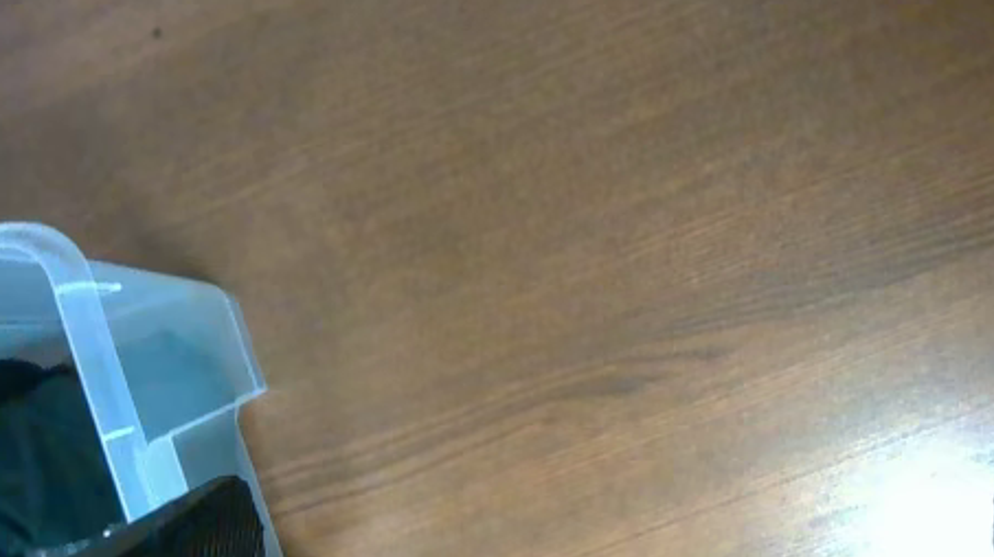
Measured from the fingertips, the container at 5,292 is 33.4 cm away.
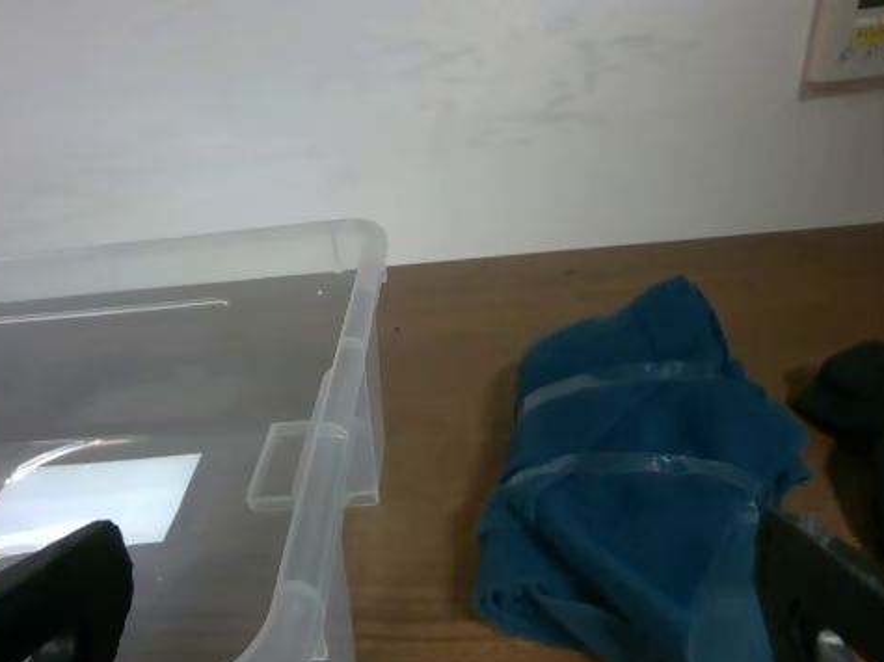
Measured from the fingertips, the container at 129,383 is 34.8 cm away.
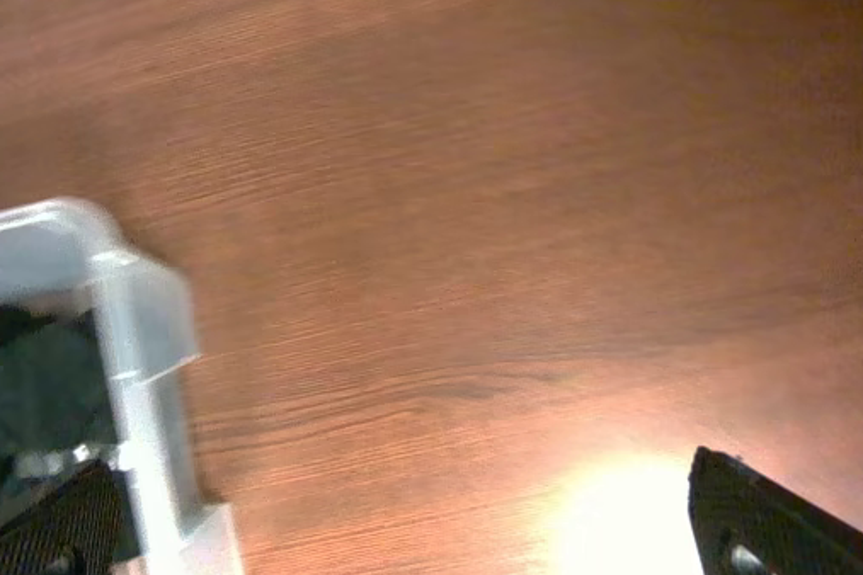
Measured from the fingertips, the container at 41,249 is 28.1 cm away.
